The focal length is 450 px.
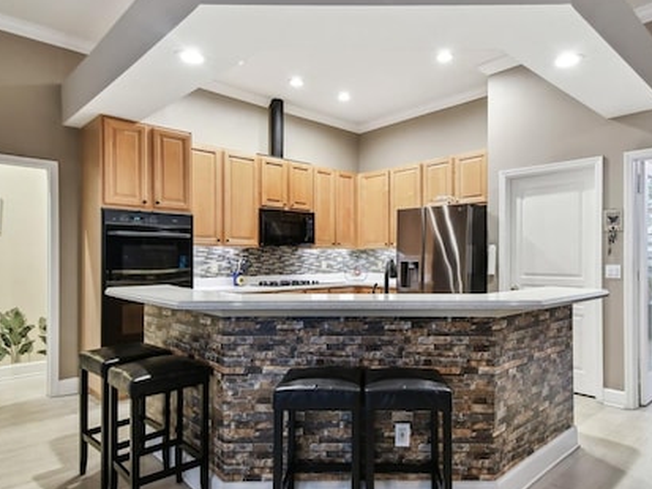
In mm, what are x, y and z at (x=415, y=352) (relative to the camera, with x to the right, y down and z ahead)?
(454, 537, 2197)

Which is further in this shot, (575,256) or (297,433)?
(575,256)

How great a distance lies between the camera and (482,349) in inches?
84.4

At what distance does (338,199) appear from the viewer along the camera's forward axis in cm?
594

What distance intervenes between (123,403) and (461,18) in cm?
380

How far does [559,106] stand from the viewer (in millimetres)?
3831

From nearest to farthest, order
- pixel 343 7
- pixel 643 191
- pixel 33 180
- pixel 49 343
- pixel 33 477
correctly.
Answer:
pixel 343 7
pixel 33 477
pixel 643 191
pixel 49 343
pixel 33 180

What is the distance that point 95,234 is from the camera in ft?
13.4

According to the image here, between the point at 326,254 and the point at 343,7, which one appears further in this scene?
the point at 326,254

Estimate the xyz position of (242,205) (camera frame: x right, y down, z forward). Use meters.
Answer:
(-0.89, -0.42, 5.07)

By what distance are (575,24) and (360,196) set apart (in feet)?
13.1

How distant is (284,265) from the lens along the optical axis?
577cm

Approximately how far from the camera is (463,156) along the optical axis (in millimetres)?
4789

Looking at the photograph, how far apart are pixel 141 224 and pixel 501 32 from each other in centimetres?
329

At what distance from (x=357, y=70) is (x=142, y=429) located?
3759 mm

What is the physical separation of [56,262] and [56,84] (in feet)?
5.18

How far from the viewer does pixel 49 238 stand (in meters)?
4.21

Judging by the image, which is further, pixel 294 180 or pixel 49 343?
pixel 294 180

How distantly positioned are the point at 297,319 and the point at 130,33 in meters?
2.14

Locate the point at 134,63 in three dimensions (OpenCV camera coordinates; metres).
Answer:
(-1.19, -1.14, 2.99)

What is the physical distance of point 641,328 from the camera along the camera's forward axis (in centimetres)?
345

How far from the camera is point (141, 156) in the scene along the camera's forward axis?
4.21 meters

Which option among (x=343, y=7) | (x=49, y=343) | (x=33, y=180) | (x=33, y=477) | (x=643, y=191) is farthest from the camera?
(x=33, y=180)
